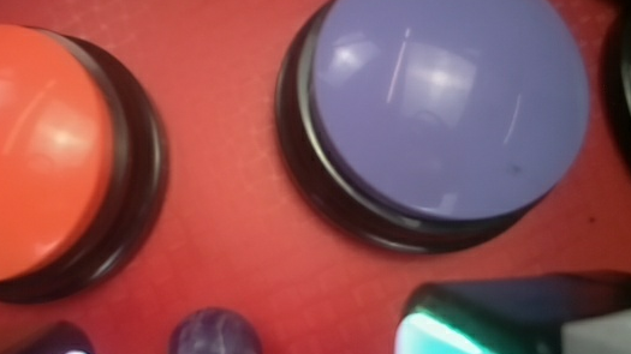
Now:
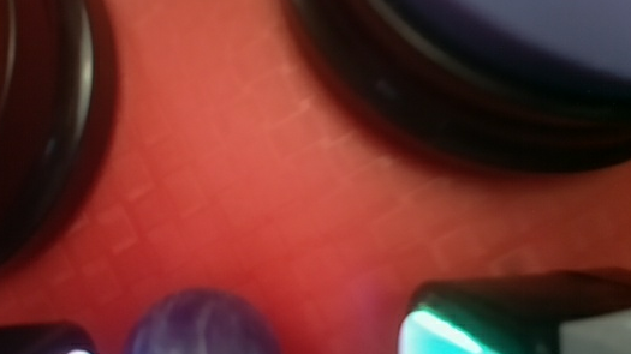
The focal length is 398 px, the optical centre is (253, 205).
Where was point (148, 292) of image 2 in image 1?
[177, 309]
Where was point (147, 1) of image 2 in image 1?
[190, 125]
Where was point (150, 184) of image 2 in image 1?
[184, 241]
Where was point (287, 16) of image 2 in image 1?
[277, 144]
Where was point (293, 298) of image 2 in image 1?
[269, 318]
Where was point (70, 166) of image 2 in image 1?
[139, 227]
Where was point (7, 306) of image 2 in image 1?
[78, 315]
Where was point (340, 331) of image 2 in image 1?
[297, 340]
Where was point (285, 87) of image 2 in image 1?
[272, 188]
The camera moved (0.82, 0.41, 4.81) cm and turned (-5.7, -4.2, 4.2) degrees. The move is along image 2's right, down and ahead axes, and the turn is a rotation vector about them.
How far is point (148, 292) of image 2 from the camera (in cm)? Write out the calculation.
In image 1: (177, 309)
Lens distortion: small
Without the rotation = (177, 309) rotated by (5.7, 4.2, -4.2) degrees = (214, 271)
Shift in x = 214 - 148 = 66 px
Pixels from centre = 214 - 253 = -39 px
Depth = (focal length × move right - pixels from centre × move ahead) / shift = (398 × 0.82 - (-39) × 4.81) / 66 = (326.36 - (-187.59)) / 66 = 513.95 / 66 = 7.8 cm
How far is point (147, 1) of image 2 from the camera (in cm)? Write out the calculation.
In image 1: (190, 125)
Lens distortion: small
Without the rotation = (190, 125) rotated by (5.7, 4.2, -4.2) degrees = (211, 88)
Shift in y = 88 - 1 = 87 px
Pixels from centre = 88 - 205 = -117 px
Depth = (focal length × move down - pixels from centre × move ahead) / shift = (398 × 0.41 - (-117) × 4.81) / 87 = (163.18 - (-562.77)) / 87 = 725.95 / 87 = 8.3 cm
